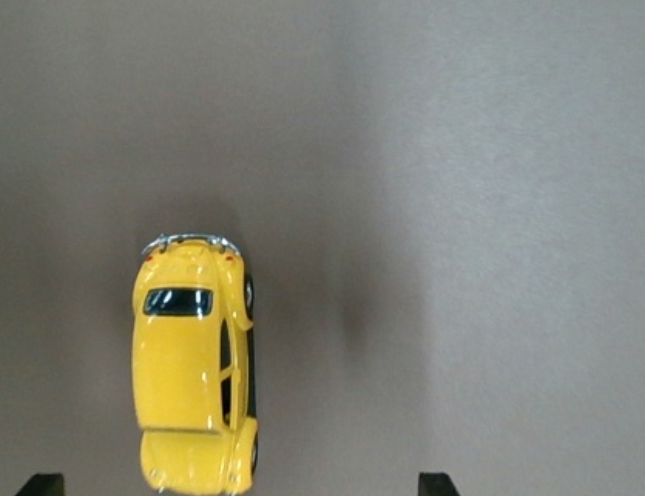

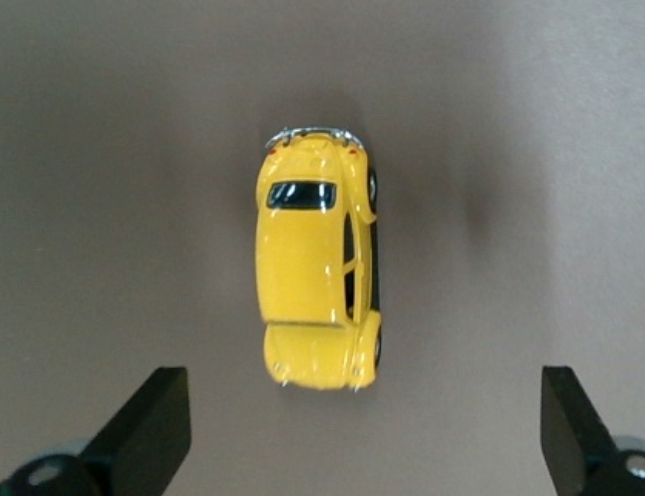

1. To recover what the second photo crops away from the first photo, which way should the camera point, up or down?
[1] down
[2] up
2
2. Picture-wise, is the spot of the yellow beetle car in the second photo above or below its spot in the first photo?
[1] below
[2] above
2
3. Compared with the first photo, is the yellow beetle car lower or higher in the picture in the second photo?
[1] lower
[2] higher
2
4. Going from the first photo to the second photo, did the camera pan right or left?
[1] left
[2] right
1
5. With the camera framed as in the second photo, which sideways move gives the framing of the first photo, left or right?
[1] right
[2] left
1
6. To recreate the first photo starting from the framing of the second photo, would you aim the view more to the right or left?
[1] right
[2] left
1
